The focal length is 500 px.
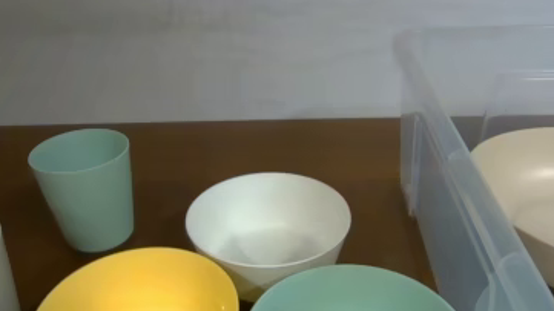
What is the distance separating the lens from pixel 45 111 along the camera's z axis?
25.23 inches

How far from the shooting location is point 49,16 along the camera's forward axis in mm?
586

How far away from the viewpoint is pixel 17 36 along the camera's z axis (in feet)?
1.962

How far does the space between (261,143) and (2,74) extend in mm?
342

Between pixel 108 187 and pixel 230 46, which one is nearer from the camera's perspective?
pixel 108 187

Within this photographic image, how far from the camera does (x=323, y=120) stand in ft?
2.064

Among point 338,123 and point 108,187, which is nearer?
point 108,187

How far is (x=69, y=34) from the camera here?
1.954ft

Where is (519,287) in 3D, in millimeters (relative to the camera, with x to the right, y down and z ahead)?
(92, 50, 189)

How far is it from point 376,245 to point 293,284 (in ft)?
0.430

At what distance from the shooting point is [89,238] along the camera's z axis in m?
0.389

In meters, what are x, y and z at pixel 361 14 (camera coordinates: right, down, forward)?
(0.093, -0.156, 0.576)

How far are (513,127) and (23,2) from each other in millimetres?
543

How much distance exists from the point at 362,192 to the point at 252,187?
0.123 meters

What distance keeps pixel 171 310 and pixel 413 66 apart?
0.250m

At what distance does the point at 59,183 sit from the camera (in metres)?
0.354

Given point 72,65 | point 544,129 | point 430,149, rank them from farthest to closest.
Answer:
1. point 72,65
2. point 544,129
3. point 430,149

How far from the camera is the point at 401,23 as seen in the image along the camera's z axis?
58.0 cm

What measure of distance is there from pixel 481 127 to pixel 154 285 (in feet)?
1.090

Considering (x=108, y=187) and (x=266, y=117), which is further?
(x=266, y=117)

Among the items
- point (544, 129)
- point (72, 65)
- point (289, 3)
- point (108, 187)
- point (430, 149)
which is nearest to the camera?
point (430, 149)

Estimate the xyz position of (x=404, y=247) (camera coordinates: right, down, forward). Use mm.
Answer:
(102, 74, 401)

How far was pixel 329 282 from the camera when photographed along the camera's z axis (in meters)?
0.303
